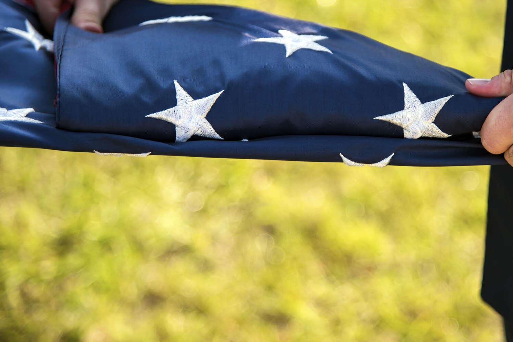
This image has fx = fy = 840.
Along its longest axis, the white embroidered star near [417, 116] measures 6 centimetres.
